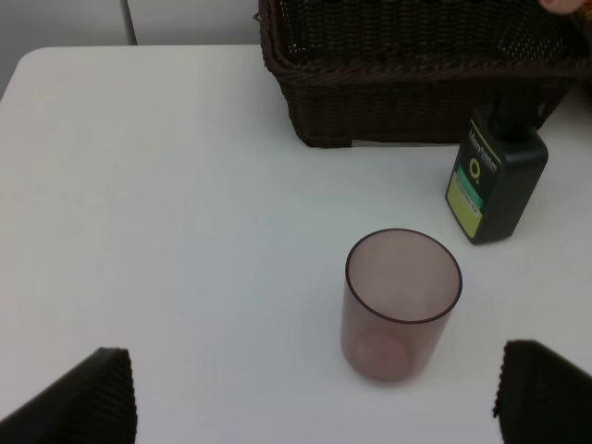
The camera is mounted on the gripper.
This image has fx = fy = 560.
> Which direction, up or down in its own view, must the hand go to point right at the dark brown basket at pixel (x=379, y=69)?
up
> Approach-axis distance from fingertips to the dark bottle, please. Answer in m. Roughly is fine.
0.28 meters
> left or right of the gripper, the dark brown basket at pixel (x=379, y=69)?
right
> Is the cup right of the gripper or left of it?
right
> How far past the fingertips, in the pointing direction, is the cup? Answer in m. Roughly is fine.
0.23 meters
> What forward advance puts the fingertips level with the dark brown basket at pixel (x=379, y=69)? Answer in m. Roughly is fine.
0.36 meters
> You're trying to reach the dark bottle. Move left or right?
right
